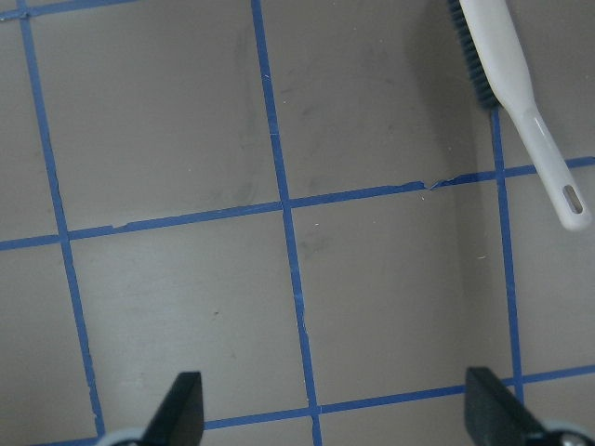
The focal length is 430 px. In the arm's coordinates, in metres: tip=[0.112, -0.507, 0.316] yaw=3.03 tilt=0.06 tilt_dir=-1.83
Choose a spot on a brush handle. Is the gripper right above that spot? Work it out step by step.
Brush handle: at (561, 186)
Where the gripper would land: (309, 264)
Offset right in the image ≈ 0.231 m
Offset up in the image ≈ 0.081 m
Image right, in the arm's axes = (cos(yaw), sin(yaw)) = (cos(3.03), sin(3.03)) = (-0.994, 0.111)
Image up, in the arm's axes = (-sin(yaw), cos(yaw)) = (-0.111, -0.994)
Move = offset right * image right + offset up * image up = 0.231 * (-0.994, 0.111) + 0.081 * (-0.111, -0.994) = (-0.239, -0.055) m
Goal = tip + move = (0.112, -0.507) + (-0.239, -0.055) = (-0.127, -0.562) m
Length of the move = sqrt((-0.239)^2 + (-0.055)^2) = 0.245 m
Lined up (within 0.02 m)? 0.245 >= 0.02, so no
